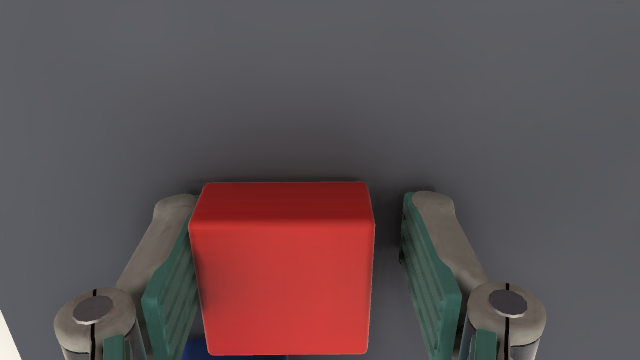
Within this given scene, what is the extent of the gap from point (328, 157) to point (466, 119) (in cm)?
3.9

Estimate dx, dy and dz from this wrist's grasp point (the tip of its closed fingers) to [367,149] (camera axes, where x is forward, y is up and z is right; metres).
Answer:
(0.002, 0.029, 0.018)

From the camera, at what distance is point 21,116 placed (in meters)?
0.13

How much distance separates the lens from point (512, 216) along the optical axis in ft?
0.49

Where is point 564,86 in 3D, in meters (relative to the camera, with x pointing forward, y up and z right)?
(0.129, 0.025, 0.065)

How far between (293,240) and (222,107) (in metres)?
0.04

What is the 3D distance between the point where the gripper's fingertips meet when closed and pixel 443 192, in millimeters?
45

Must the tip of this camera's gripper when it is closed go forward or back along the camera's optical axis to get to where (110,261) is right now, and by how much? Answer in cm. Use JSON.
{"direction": "forward", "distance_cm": 2.0}

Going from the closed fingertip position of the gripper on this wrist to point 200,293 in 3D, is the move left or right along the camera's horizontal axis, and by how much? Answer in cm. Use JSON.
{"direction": "left", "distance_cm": 2.7}

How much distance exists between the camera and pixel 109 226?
149 mm

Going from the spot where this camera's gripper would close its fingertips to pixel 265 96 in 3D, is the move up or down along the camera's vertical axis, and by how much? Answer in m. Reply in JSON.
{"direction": "up", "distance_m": 0.042}

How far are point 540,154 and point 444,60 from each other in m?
0.04

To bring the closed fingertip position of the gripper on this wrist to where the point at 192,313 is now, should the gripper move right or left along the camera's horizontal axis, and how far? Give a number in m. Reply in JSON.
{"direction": "left", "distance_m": 0.029}

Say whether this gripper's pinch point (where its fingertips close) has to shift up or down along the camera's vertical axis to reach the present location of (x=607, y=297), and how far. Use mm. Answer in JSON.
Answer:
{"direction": "down", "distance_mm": 20}

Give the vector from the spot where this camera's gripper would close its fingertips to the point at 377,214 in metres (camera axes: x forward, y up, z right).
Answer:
(0.012, 0.010, 0.022)

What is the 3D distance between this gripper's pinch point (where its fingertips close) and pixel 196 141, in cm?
4.3

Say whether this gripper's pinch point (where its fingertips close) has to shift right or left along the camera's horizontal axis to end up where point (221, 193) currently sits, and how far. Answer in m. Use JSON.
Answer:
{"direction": "left", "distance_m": 0.022}

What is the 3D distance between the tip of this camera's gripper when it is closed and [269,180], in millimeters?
23

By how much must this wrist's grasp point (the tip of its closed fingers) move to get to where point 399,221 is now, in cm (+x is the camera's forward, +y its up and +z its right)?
(1.4, 0.7, 2.8)

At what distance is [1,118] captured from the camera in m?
0.13
